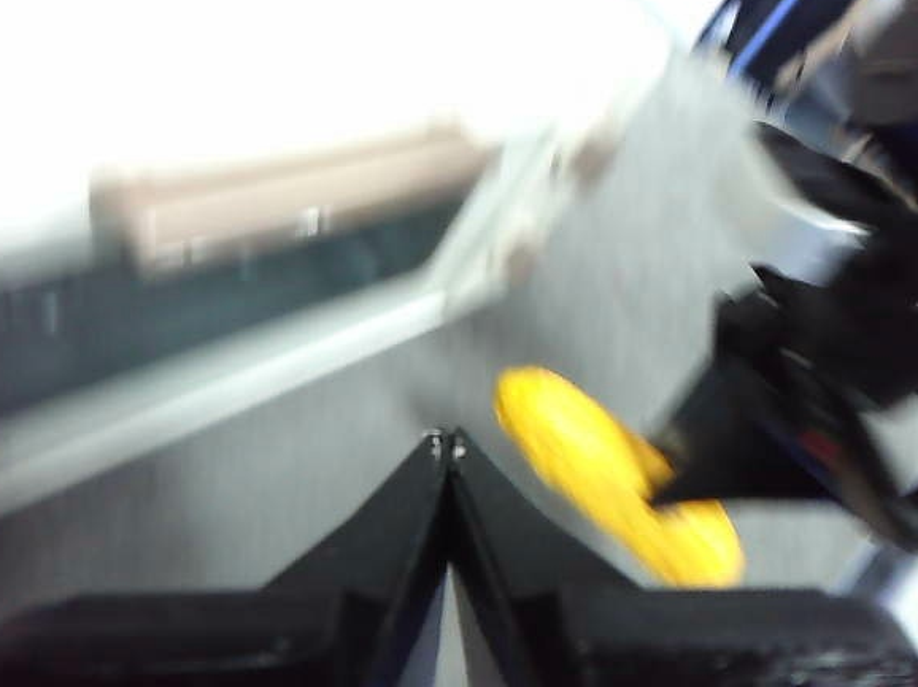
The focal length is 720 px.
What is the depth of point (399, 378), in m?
0.434
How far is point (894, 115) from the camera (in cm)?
20.2
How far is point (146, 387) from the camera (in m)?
0.294
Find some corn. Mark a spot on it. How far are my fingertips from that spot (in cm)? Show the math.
Where the fingertips would meet: pixel (452, 480), depth ≈ 12.3 cm
Corn: pixel (594, 457), depth ≈ 28.5 cm
Ahead = object depth - fingertip depth = 28.5 - 12.3 = 16.2 cm
Right of the fingertips ≈ 5.7 cm
Down from the fingertips ≈ 3.0 cm
Distance = sqrt(ahead^2 + right^2 + down^2) = sqrt(16.2^2 + 5.7^2 + 3.0^2) = 17.4 cm
